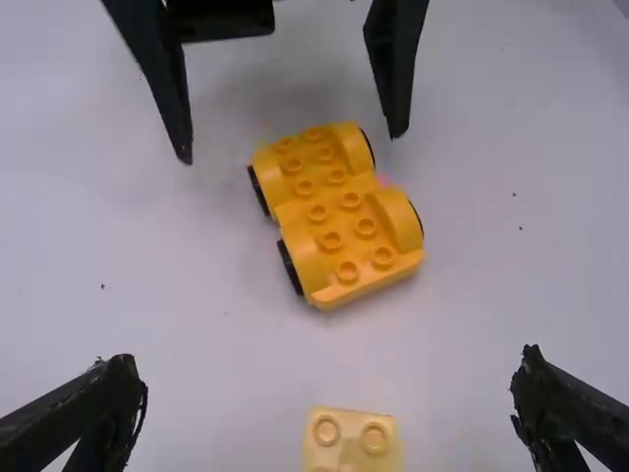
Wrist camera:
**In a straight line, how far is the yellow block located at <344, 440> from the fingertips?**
Something like 1.9 in.

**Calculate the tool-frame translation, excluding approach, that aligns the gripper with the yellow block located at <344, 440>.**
Go 0.3 in to the right and 1.8 in down.

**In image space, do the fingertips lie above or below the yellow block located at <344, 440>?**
In the picture, the fingertips are above the yellow block located at <344, 440>.

